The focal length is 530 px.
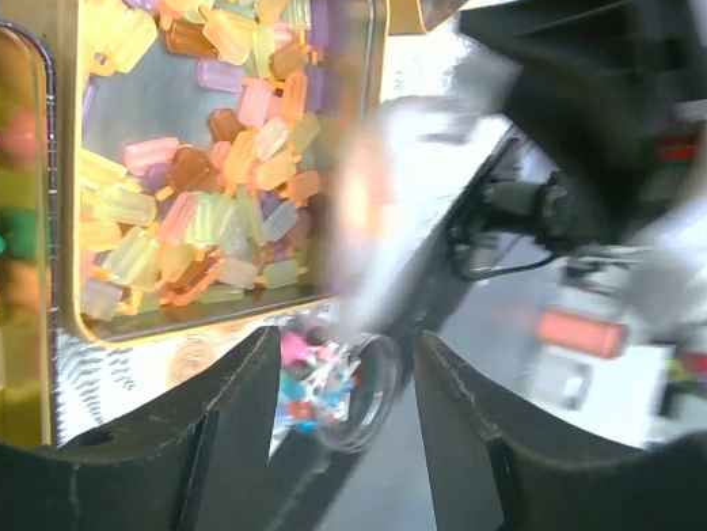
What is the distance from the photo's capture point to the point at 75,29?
0.554 feet

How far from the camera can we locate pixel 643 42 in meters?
0.221

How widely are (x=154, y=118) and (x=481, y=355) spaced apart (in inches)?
23.35

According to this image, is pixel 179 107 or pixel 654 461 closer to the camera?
pixel 654 461

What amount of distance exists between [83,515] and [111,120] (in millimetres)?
222

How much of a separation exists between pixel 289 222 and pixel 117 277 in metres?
0.120

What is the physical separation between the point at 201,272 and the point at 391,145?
0.381 ft

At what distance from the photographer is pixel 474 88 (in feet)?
0.871

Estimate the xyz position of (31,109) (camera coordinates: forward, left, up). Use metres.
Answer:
(0.173, 0.105, 0.051)

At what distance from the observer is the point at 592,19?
233 millimetres

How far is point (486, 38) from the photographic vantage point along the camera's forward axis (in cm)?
24.9

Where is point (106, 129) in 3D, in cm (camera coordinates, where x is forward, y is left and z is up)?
(23.3, 10.9, 6.0)

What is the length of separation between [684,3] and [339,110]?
0.186 metres

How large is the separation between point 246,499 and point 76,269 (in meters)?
0.116

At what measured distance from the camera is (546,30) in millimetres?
239

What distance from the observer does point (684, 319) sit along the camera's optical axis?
0.175 m

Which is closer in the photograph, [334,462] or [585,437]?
[585,437]

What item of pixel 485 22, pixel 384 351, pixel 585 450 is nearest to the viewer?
pixel 585 450

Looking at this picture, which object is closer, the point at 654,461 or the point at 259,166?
the point at 654,461

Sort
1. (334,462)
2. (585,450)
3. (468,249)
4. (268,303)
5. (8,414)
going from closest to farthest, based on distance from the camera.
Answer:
(585,450) < (8,414) < (268,303) < (334,462) < (468,249)

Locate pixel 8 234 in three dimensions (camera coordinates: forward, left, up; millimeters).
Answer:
(193, 127, 11)

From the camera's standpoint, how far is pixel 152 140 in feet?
0.823

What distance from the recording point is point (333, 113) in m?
0.339
